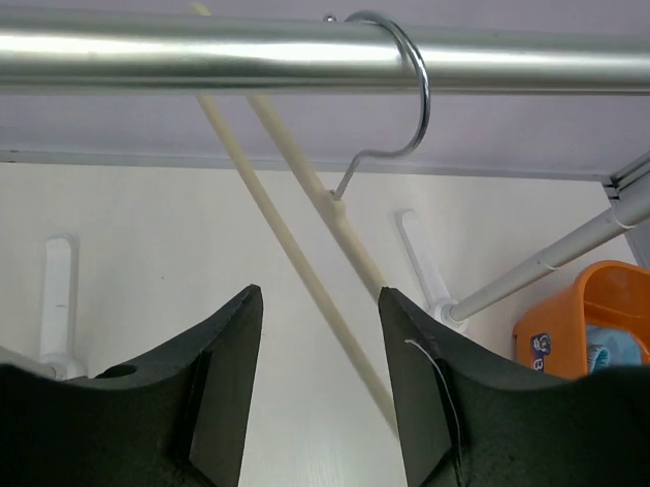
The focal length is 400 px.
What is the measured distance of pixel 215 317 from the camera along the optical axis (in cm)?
10.8

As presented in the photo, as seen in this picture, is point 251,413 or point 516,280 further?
point 251,413

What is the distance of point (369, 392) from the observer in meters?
0.546

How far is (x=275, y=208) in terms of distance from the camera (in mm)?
640

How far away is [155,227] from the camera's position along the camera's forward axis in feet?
1.925

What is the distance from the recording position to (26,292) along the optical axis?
51.5 cm

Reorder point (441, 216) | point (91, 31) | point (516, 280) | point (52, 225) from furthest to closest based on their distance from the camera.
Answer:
point (441, 216), point (52, 225), point (516, 280), point (91, 31)

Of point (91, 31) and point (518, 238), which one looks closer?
point (91, 31)

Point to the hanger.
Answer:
[307,274]

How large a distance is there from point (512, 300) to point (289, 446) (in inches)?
16.26

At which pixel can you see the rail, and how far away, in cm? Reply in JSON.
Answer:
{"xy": [204, 52], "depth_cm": 10.5}

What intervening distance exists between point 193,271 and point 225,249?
5.6 cm

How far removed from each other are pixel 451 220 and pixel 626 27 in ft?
1.132

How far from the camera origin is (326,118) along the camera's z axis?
0.604 meters

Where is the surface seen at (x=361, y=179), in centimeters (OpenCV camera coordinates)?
(6.3, -11.2, 69.8)

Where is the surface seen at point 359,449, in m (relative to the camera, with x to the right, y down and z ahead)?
(0.044, 0.265, 0.513)

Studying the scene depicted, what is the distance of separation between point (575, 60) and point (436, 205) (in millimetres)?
583

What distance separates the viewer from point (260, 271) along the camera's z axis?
0.589 m

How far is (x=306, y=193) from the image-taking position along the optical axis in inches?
26.02
